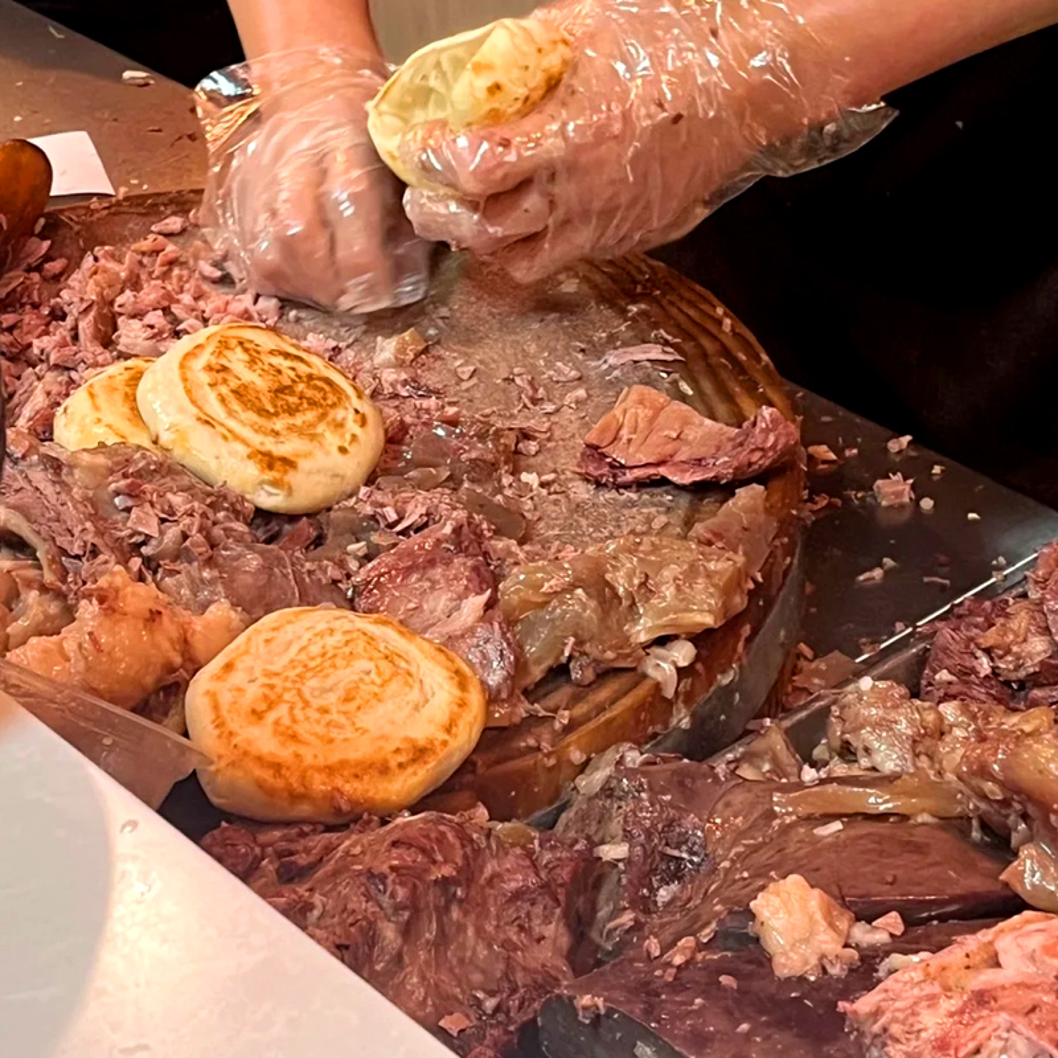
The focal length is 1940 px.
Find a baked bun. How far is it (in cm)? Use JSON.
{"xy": [331, 718], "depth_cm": 69.3}
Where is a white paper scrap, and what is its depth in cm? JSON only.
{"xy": [74, 164], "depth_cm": 105.5}
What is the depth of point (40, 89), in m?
1.152
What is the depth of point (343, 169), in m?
0.916
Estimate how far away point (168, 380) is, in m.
0.815
